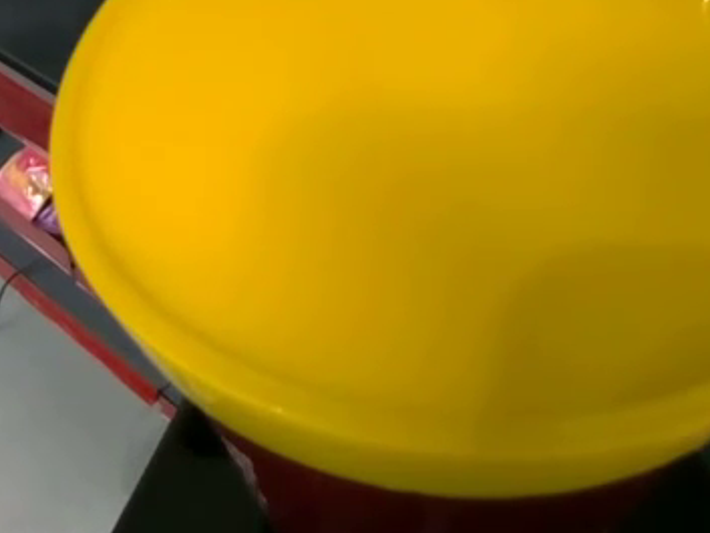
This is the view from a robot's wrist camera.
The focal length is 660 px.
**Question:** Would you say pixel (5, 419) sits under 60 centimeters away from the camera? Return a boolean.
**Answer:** False

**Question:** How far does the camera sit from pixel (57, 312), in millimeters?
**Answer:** 1308 millimeters

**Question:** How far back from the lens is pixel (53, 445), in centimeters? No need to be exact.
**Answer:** 124 centimeters

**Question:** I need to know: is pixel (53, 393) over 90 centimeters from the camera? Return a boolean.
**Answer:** True

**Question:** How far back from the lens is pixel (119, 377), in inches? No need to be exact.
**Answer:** 49 inches

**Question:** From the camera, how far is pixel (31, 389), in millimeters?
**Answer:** 1295 millimeters

